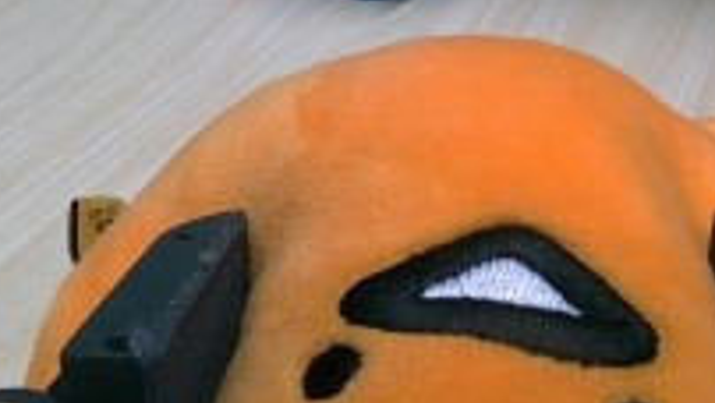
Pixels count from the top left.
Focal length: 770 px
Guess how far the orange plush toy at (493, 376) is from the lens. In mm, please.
About 76 mm
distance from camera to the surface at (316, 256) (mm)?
About 91 mm
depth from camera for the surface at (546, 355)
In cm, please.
About 7.7 cm
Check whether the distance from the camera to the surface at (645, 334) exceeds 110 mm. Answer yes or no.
No
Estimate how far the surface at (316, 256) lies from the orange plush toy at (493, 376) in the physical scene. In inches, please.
About 1.0 in
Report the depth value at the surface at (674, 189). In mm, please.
About 100 mm
